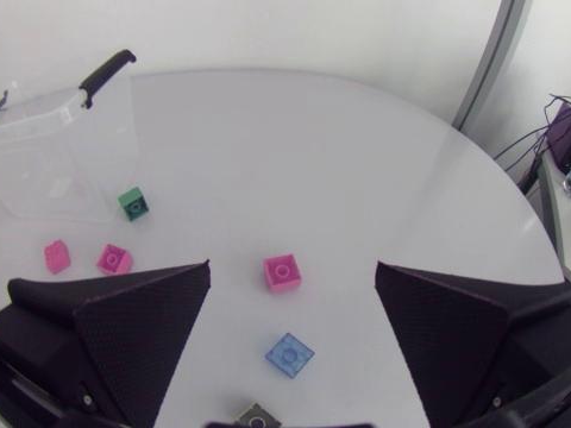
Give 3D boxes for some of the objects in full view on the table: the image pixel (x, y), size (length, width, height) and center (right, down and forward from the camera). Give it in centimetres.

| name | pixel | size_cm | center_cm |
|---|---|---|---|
| pink toy block | [282, 274] | [3.4, 3.4, 2.1] | [-0.4, 6.4, 27.4] |
| green toy block | [133, 203] | [3.0, 2.0, 3.0] | [-19.2, -0.9, 30.6] |

